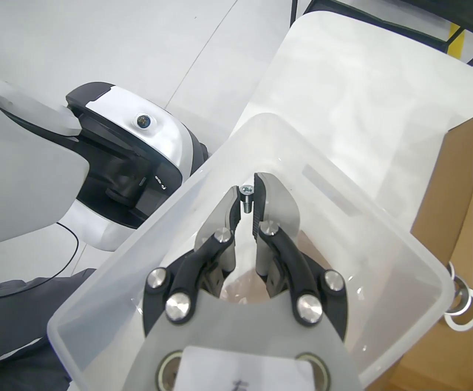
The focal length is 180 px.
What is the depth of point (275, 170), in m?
0.235
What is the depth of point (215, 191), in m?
0.238
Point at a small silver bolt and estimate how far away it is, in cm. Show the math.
Position in the image: (247, 202)
Edges: (246, 184), (246, 213)
Size in pixels = 213 - 184 = 29 px
True size ~ 2.0 cm
Distance = focal length * true size / size in pixels = 180 * 2.0 / 29 = 12.4 cm
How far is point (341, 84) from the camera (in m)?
0.239
